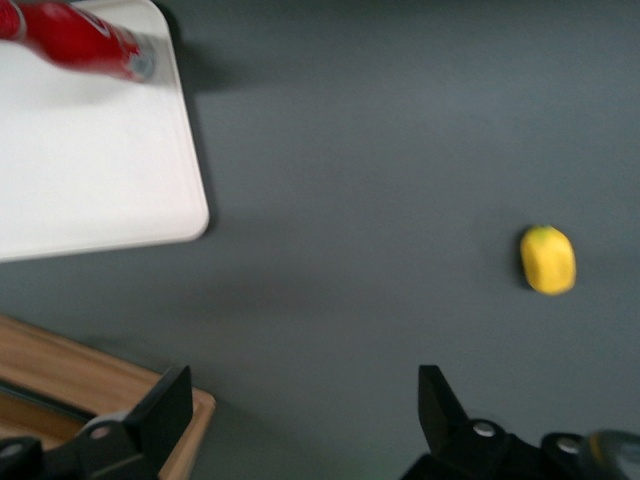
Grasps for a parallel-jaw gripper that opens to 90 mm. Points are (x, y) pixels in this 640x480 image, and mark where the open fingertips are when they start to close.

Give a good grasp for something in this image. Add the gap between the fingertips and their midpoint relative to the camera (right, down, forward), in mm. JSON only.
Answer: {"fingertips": [[505, 268], [578, 243]], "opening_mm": 86, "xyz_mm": [255, 19, 450]}

